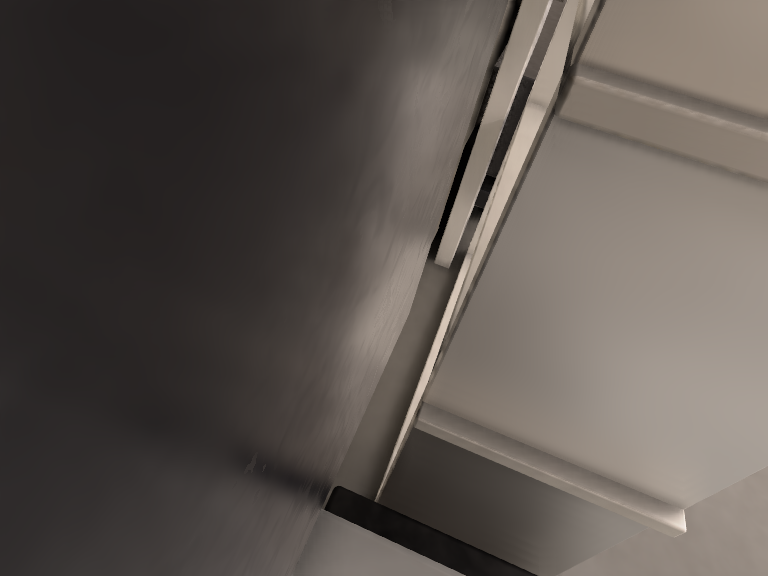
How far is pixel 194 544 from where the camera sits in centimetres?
12.3

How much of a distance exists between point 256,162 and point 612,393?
1.459 ft

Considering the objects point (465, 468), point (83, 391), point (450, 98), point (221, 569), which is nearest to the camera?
point (83, 391)

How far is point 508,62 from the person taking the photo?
116.1 cm

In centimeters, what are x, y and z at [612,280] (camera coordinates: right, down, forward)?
(17.9, -0.6, 35.2)

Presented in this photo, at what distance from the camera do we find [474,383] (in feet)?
1.621

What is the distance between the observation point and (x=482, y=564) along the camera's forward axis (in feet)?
2.169

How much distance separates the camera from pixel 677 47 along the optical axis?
24.6cm

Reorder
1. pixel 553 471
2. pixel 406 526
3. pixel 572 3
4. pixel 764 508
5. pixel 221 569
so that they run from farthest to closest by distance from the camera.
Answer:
pixel 764 508 → pixel 572 3 → pixel 406 526 → pixel 553 471 → pixel 221 569

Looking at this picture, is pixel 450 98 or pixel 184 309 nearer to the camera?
pixel 184 309

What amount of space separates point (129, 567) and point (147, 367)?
0.050m

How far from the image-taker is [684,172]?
0.285m

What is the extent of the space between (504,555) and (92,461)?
85.8cm

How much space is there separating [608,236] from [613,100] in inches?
4.34

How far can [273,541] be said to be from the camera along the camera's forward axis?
9.82 inches

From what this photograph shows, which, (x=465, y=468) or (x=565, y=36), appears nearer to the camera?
(x=465, y=468)

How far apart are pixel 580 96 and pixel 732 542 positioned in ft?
4.568

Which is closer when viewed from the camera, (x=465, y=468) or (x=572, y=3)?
(x=465, y=468)

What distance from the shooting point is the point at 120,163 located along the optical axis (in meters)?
0.050

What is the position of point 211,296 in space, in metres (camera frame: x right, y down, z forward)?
(-0.031, 0.002, 0.081)

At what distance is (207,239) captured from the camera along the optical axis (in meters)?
0.073

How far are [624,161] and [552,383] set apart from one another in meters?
0.239

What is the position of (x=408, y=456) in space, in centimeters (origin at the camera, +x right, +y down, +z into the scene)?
(3.6, 24.6, 65.6)
